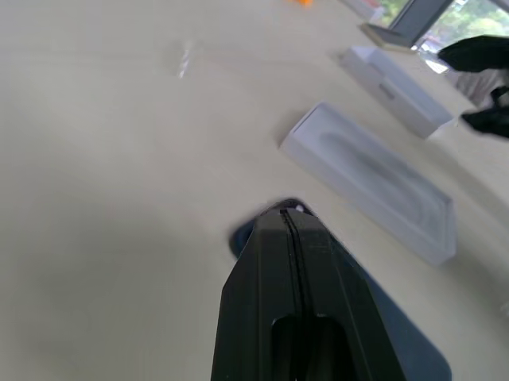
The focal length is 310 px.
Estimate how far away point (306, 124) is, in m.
0.30
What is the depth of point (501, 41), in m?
0.25
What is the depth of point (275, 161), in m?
0.25
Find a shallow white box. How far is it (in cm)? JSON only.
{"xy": [339, 152], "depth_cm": 29.3}
